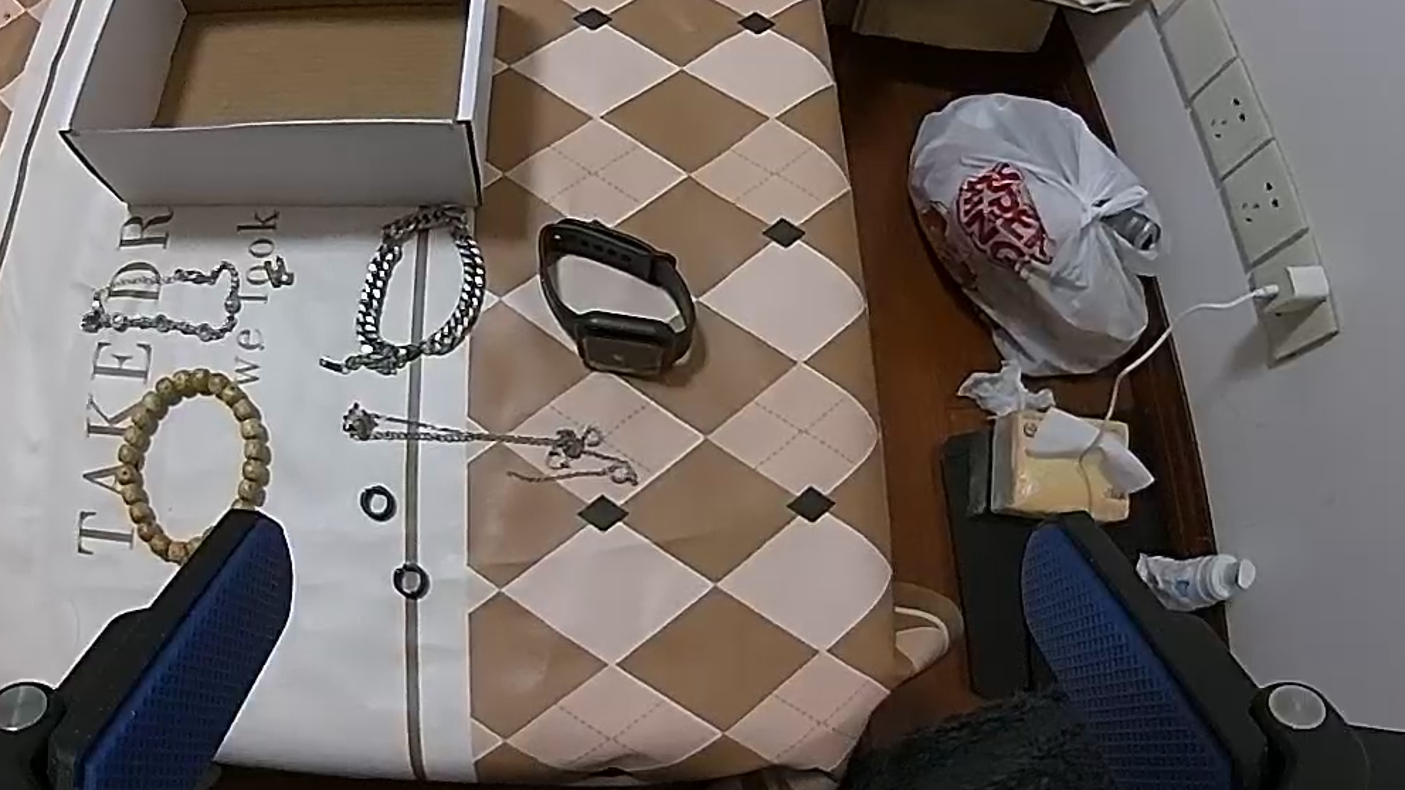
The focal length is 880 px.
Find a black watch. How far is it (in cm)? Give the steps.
Location: (611, 343)
Edges: (581, 220), (658, 375)
Size in pixels = √((658 − 581)² + (375 − 220)²) = 173 px
True size ≈ 7.3 cm
Distance = focal length × true size ÷ size in pixels = 880 × 7.3 ÷ 173 = 37.1 cm
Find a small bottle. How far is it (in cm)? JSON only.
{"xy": [1234, 580], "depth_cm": 62.2}
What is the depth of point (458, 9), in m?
0.422
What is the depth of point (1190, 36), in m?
0.726
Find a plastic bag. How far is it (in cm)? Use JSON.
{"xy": [1045, 229], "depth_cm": 70.9}
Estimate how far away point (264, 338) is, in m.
0.348
